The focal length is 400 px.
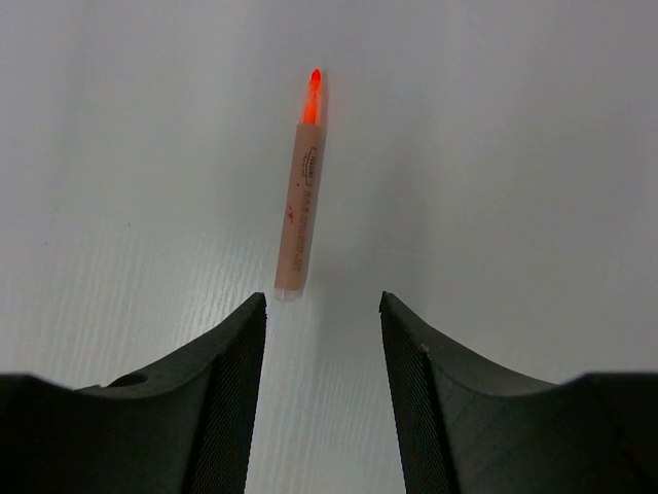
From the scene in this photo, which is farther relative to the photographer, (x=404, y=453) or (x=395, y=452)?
(x=395, y=452)

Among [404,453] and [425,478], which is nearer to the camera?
[425,478]

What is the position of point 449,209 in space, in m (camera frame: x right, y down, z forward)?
(0.057, -0.018, 0.185)

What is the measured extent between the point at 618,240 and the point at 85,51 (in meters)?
0.270

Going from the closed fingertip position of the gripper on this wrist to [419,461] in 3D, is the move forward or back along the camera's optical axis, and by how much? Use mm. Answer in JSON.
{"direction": "back", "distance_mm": 61}

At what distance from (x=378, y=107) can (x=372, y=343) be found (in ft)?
0.361

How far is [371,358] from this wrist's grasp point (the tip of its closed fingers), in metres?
0.056

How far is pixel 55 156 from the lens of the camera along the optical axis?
0.201 m

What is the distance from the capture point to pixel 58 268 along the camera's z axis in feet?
0.660

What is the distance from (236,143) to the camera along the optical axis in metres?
0.193

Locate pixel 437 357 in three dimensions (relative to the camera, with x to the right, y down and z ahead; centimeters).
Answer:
(2.4, 2.4, 8.8)

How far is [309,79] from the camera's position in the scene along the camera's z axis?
0.189m

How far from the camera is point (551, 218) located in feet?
0.596

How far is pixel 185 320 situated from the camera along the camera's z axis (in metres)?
0.196

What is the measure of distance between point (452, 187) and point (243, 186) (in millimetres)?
99

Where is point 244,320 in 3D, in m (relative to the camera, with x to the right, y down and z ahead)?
(-0.024, 0.021, 0.115)

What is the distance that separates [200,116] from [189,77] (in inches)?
0.79

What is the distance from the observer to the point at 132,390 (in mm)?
65

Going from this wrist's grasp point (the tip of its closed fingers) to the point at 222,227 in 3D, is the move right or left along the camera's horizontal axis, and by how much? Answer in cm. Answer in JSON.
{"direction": "left", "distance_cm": 4.8}

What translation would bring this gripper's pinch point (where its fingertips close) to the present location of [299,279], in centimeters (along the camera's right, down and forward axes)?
(-1.1, -0.6, 4.1)

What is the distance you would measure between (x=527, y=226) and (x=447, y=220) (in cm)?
3.6

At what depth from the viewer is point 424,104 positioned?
0.186 meters

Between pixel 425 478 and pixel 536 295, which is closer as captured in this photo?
pixel 425 478

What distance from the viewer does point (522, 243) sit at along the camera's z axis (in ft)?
0.600

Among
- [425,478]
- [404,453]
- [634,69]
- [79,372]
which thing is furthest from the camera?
[79,372]

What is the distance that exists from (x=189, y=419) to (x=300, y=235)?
0.125 metres

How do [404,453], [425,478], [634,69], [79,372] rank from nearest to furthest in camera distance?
[425,478] < [404,453] < [634,69] < [79,372]
